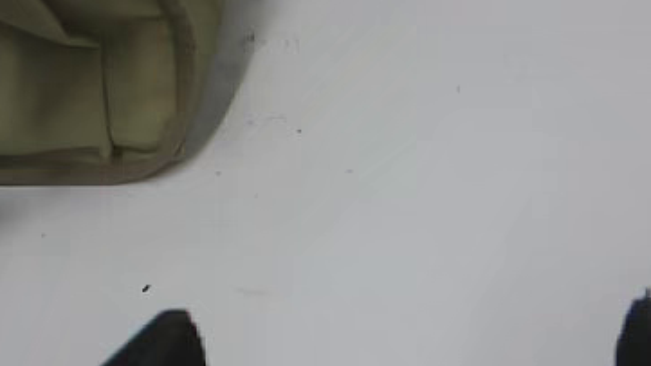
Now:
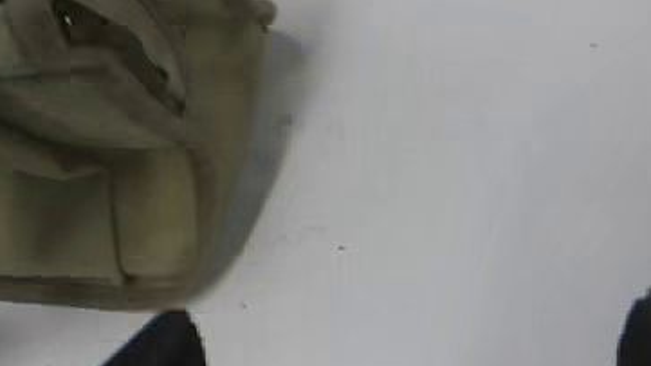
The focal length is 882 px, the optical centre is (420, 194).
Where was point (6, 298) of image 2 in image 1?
[0, 180]
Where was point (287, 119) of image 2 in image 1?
[251, 38]
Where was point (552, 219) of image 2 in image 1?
[488, 97]
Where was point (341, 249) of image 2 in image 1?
[305, 129]
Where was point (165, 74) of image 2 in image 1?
out of view
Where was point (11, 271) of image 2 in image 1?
[9, 144]
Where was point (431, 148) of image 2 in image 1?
[380, 52]
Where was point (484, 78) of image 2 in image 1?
[421, 0]
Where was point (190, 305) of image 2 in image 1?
[171, 178]
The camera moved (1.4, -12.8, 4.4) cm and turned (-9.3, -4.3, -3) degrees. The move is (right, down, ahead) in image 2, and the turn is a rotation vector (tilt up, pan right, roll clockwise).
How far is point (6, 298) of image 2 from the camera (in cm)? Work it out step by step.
In image 1: (0, 180)
Lens distortion: small
With the camera's turn undone = (0, 180) rotated by (9.3, 4.3, 3) degrees = (77, 18)
Shift in y = 18 - 298 = -280 px
Pixels from centre = 18 - 194 = -176 px
Depth = (focal length * move down - pixels from centre * move ahead) / shift = (882 * (-12.8) - (-176) * 4.4) / (-280) = (-11289.6 - (-774.4)) / (-280) = -10515.2 / (-280) = 37.6 cm
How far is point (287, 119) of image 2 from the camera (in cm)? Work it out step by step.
In image 1: (251, 38)
Lens distortion: small
With the camera's turn undone = (251, 38) rotated by (9.3, 4.3, 3) degrees = (325, -120)
Shift in y = -120 - 119 = -239 px
Pixels from centre = -120 - 194 = -314 px
Depth = (focal length * move down - pixels from centre * move ahead) / shift = (882 * (-12.8) - (-314) * 4.4) / (-239) = (-11289.6 - (-1381.6)) / (-239) = -9908 / (-239) = 41.5 cm
